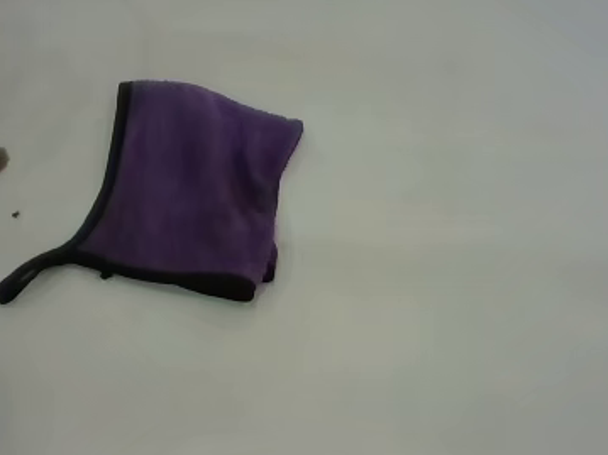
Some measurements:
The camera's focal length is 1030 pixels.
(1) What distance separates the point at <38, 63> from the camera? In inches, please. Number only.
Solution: 25
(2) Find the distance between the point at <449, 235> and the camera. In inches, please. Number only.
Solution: 22
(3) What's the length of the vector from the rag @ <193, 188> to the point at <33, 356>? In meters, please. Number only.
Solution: 0.13
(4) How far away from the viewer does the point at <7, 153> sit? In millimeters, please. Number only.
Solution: 596
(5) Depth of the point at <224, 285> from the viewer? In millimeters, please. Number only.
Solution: 537
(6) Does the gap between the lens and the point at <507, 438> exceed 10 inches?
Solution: yes
